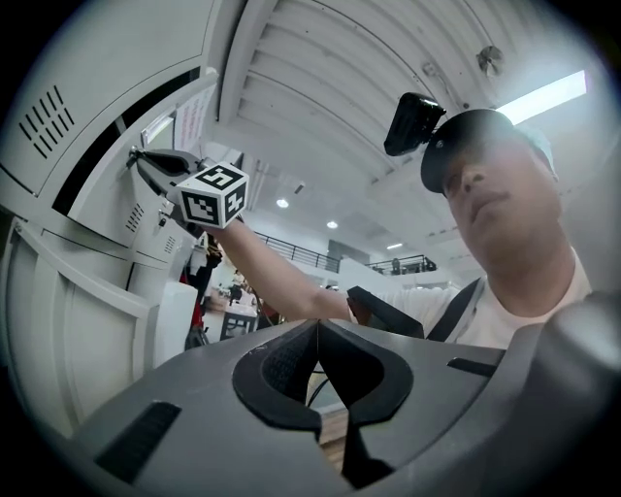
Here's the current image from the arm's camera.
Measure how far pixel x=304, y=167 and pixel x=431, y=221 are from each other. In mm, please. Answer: Approx. 2212mm.
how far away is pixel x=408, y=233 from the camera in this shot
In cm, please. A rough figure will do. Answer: Approx. 235cm.
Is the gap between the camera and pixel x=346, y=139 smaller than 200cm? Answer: Yes.
